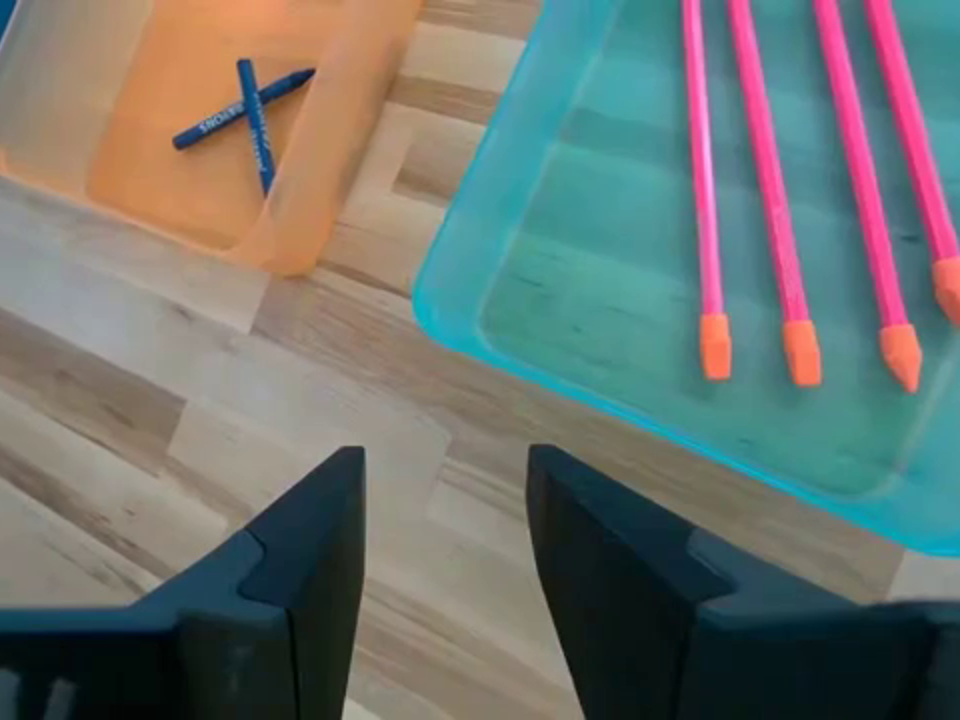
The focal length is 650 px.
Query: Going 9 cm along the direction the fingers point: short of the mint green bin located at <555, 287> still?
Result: yes
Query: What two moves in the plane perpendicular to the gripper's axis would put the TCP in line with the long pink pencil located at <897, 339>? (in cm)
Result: right 17.6 cm, down 2.1 cm
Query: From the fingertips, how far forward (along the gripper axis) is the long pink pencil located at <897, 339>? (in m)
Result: around 0.130 m
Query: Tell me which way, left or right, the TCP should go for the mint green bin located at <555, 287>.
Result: right
